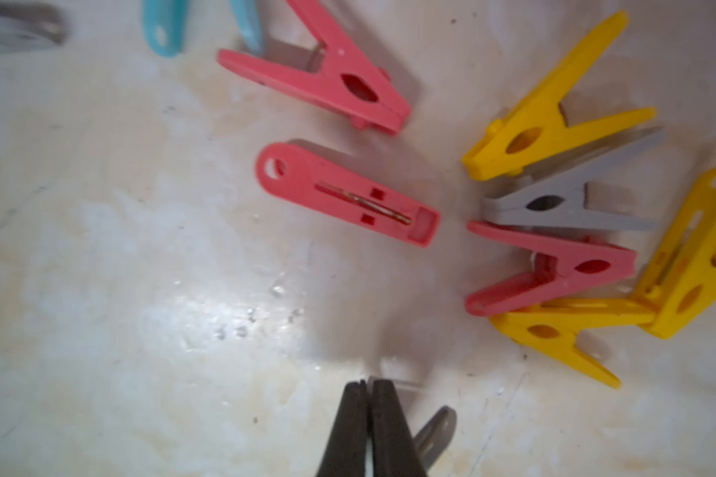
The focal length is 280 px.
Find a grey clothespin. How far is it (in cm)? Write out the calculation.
Location: (436, 432)
Endpoints: (425, 425), (447, 446)
Size in the image = sqrt((447 - 425)**2 + (446 - 425)**2) = 30 px
True size ~ 1.2 cm
Distance = focal length * true size / size in the image = 280 * 1.2 / 30 = 11.2 cm
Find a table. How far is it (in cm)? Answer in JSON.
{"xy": [136, 300], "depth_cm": 10.6}
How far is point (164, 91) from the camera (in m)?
0.090
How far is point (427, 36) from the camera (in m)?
0.088
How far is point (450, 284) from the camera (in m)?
0.107
